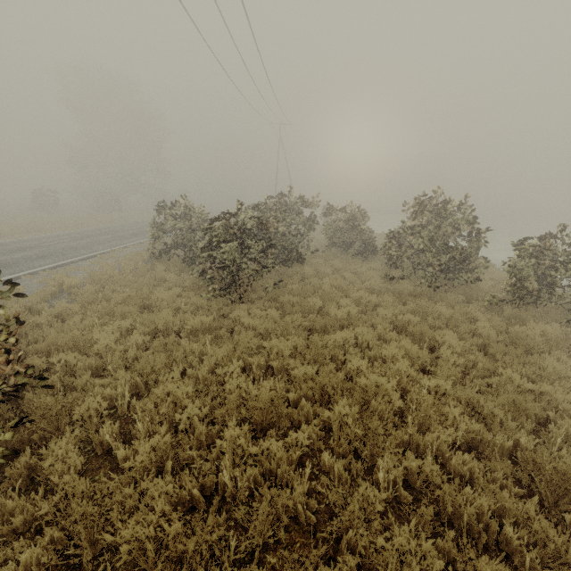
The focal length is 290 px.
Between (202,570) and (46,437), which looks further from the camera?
(46,437)

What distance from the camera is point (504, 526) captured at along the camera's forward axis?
3.15m

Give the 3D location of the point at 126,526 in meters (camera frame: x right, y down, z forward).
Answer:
(-1.52, 2.30, 2.73)

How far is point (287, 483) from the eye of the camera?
3783 mm

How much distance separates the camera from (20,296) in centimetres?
429

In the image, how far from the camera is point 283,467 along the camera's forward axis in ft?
12.3

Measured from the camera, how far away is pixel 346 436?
3.99 metres

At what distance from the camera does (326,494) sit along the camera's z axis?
11.9 ft

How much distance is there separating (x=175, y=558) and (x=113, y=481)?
1.41 metres

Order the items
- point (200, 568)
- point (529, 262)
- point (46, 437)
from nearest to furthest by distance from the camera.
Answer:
point (200, 568) < point (46, 437) < point (529, 262)

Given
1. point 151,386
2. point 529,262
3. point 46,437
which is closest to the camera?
point 46,437

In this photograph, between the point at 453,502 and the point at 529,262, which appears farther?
the point at 529,262

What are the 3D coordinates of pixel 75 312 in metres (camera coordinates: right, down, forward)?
(-5.97, 0.77, 8.11)

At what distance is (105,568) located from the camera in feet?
9.43

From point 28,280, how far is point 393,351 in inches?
506

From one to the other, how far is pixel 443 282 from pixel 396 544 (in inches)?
429

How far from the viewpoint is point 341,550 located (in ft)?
9.70

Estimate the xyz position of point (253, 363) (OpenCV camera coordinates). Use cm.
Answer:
(-66, 163, 596)

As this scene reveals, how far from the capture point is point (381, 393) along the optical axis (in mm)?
4934

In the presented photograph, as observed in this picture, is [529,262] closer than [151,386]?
No
